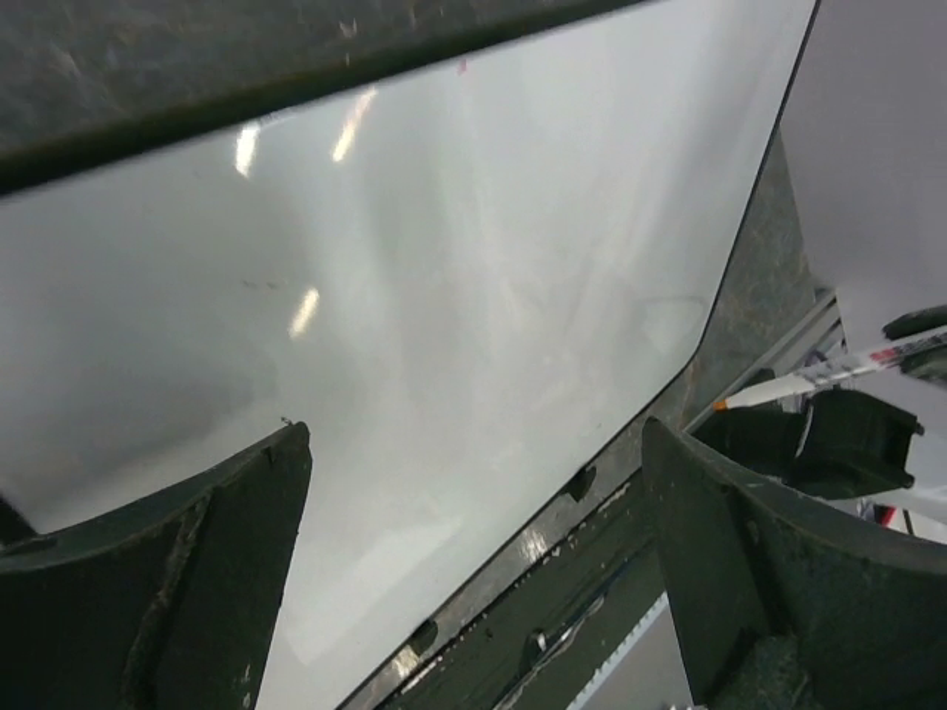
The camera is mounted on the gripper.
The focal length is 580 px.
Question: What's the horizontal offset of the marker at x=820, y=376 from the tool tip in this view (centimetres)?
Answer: About 15.0 cm right, I think.

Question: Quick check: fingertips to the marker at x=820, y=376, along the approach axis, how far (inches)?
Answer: The marker at x=820, y=376 is 2.9 in ahead.

